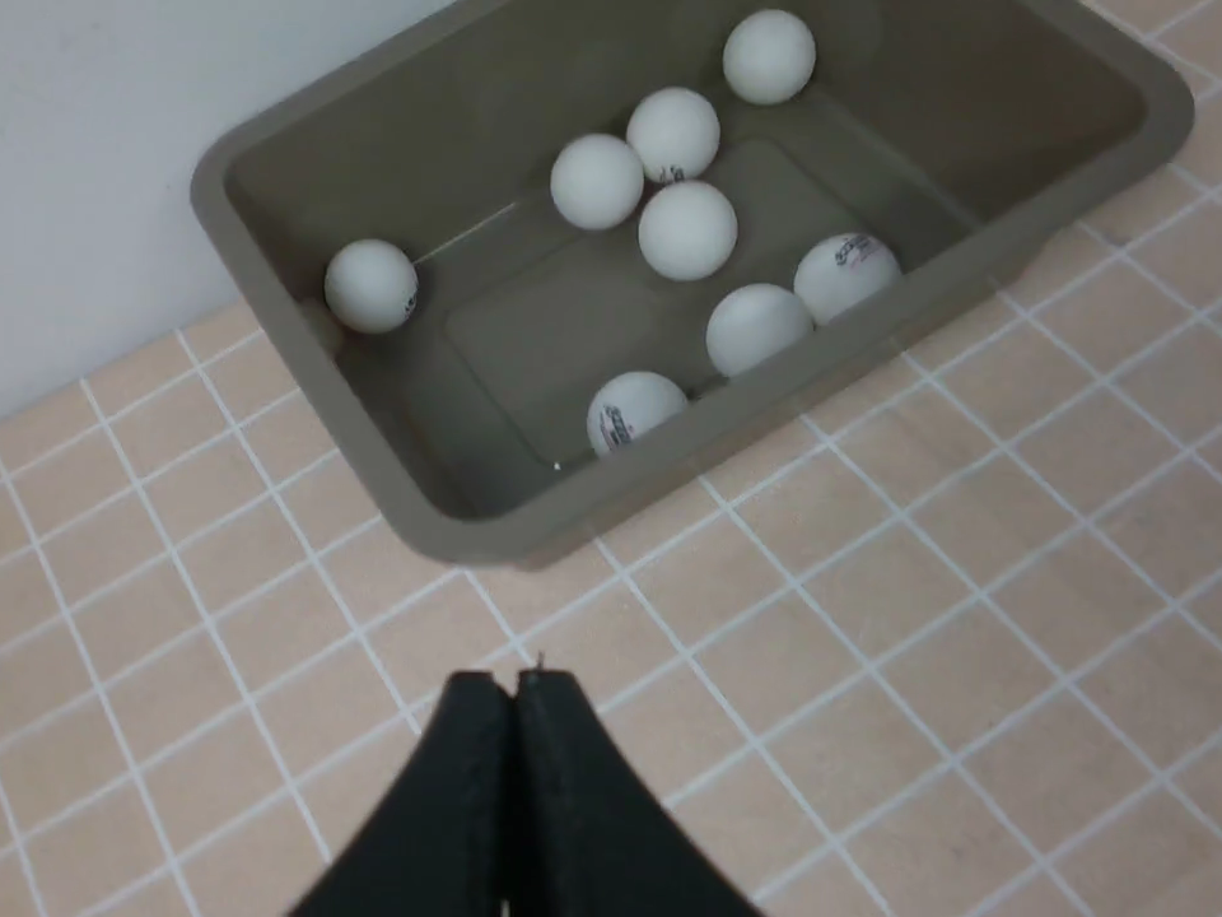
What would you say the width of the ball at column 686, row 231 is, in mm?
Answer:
40
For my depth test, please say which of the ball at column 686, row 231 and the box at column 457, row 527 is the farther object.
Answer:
ball
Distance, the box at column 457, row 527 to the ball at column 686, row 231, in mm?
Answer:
189
